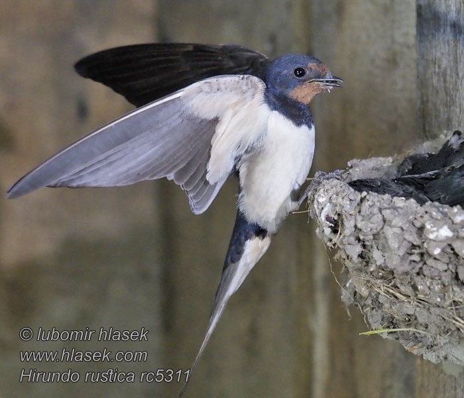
the barn swallow at (201, 136) width	14.0 cm
range to the barn swallow at (201, 136)	35.1 cm
